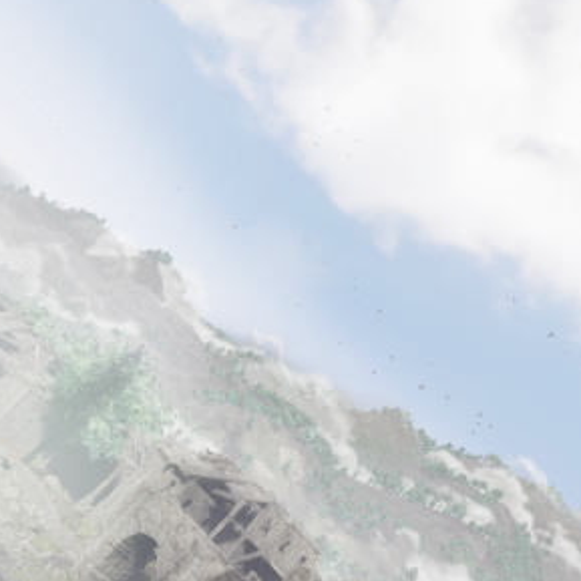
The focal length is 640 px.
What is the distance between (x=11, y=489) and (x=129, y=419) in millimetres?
13574

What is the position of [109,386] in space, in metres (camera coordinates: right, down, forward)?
(-15.05, 7.96, 51.16)

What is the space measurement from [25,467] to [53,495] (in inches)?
132

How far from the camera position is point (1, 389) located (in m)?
56.7

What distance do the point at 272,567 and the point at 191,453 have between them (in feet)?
33.4

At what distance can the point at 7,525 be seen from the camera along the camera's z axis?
3287cm

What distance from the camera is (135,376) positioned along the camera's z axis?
170ft

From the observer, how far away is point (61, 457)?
57271 millimetres

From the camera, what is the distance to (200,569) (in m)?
30.7

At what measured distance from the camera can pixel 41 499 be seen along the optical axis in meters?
40.0

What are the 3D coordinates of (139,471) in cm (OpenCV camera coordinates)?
(-1149, 1355, 4686)

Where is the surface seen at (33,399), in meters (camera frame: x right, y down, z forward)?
(-23.07, 9.71, 54.80)

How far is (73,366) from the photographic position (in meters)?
52.2

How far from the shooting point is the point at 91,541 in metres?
34.3

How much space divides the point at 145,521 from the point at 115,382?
63.9ft

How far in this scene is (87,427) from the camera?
5028cm
